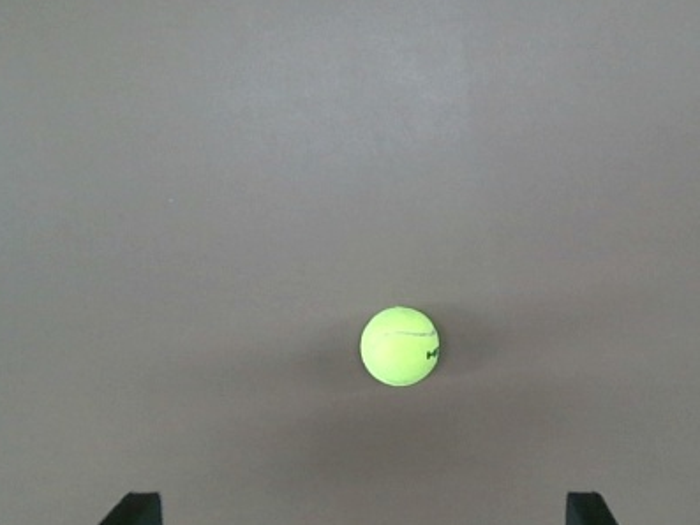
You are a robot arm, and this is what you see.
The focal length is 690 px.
The ball @ (401, 346) is at a depth of 0.553 m.
The true width of the ball @ (401, 346) is 0.065 m.
